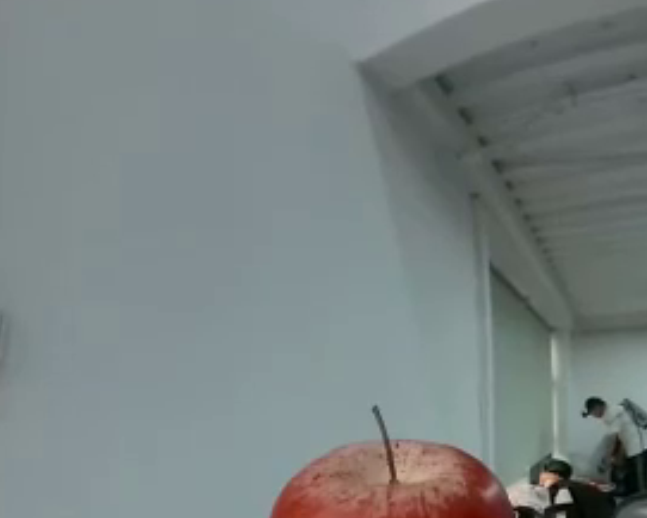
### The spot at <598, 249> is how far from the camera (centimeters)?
280.5 centimeters

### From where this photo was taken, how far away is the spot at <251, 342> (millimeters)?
760 millimeters

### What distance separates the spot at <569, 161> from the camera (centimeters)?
192.5 centimeters

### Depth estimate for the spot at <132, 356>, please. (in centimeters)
57.8 centimeters

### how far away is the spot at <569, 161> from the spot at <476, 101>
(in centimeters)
74.2 centimeters

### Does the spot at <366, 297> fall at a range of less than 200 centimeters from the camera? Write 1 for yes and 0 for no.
1

